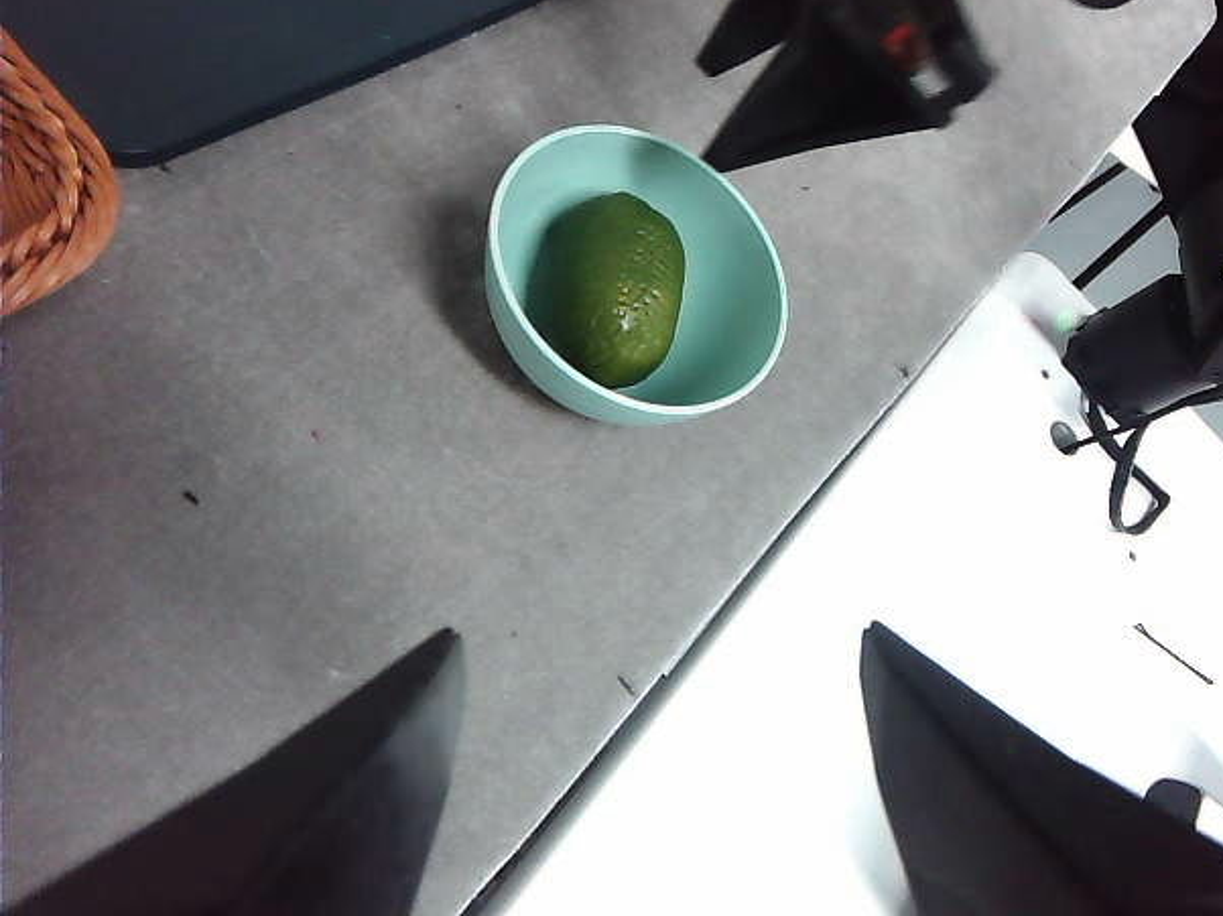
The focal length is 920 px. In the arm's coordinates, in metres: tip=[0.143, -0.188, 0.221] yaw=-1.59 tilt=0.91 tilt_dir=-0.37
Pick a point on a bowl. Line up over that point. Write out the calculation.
Bowl: pixel (728, 338)
Going straight down, the gripper lands at: (409, 803)
Offset right in the image ≈ 0.100 m
Offset up in the image ≈ 0.175 m
Image right, in the arm's axes = (cos(yaw), sin(yaw)) = (cos(-1.59), sin(-1.59)) = (-0.019, -1.000)
Image up, in the arm's axes = (-sin(yaw), cos(yaw)) = (1.000, -0.019)
Move = offset right × image right + offset up × image up = 0.100 × (-0.019, -1.000) + 0.175 × (1.000, -0.019) = (0.173, -0.103) m
Goal = tip + move = (0.143, -0.188) + (0.173, -0.103) = (0.316, -0.291) m
Length of the move = √(0.173² + (-0.103)²) = 0.201 m
Already lined up (within 0.02 m)? 0.201 ≥ 0.02, so no
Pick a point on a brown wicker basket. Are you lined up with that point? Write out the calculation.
Brown wicker basket: pixel (61, 200)
Going straight down, the gripper lands at: (409, 803)
Offset right in the image ≈ -0.121 m
Offset up in the image ≈ 0.140 m
Image right, in the arm's axes = (cos(yaw), sin(yaw)) = (cos(-1.59), sin(-1.59)) = (-0.019, -1.000)
Image up, in the arm's axes = (-sin(yaw), cos(yaw)) = (1.000, -0.019)
Move = offset right × image right + offset up × image up = -0.121 × (-0.019, -1.000) + 0.140 × (1.000, -0.019) = (0.142, 0.118) m
Goal = tip + move = (0.143, -0.188) + (0.142, 0.118) = (0.285, -0.070) m
Length of the move = √(0.142² + 0.118²) = 0.185 m
Lined up (within 0.02 m)? 0.185 ≥ 0.02, so no
